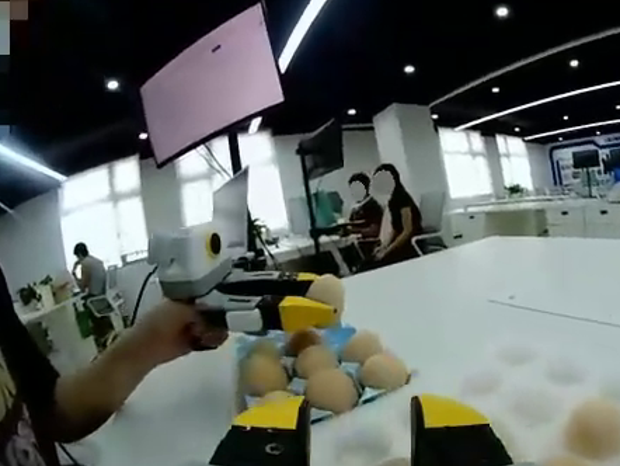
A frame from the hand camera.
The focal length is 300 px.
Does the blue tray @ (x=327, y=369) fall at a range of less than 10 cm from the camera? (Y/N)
N
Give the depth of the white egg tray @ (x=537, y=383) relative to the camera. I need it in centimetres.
14 cm
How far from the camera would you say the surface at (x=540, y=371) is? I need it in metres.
0.15 m
